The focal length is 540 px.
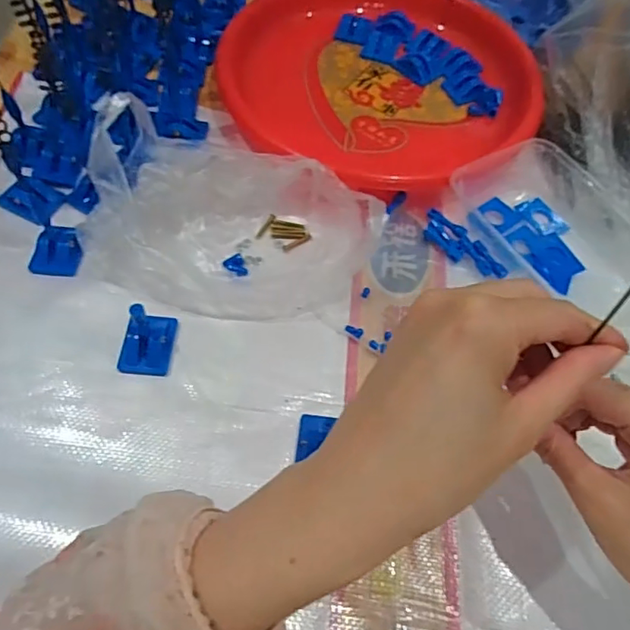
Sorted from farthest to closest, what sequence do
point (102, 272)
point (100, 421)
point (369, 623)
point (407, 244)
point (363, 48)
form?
1. point (363, 48)
2. point (407, 244)
3. point (102, 272)
4. point (100, 421)
5. point (369, 623)

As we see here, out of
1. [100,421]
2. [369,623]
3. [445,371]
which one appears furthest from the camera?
[100,421]

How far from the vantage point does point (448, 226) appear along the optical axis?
44.7 centimetres

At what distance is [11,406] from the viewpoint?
35.6 centimetres

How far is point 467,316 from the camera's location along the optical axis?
19.3 centimetres

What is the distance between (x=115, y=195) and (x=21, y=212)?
0.109m

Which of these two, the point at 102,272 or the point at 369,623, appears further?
the point at 102,272

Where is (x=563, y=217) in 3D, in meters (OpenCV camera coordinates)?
(0.218, -0.085, 0.477)

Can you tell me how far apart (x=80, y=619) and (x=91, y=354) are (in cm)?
22.2

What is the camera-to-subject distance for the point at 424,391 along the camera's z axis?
0.624ft

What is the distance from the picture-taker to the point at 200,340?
1.277ft

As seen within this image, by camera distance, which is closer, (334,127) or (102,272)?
(102,272)

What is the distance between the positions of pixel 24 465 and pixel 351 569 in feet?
0.811

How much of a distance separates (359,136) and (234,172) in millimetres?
146

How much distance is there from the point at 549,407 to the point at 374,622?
0.568 feet

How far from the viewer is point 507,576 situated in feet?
1.058

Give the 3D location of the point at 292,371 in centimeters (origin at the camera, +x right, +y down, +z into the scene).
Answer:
(-1.6, 4.0, 38.2)

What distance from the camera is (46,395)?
0.362 meters

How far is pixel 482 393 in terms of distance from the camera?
0.191m

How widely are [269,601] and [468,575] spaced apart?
17.9cm

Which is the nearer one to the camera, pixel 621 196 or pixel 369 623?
pixel 369 623

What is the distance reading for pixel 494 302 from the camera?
19.6cm

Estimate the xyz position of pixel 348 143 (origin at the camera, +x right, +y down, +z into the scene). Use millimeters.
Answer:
(30, -156, 495)
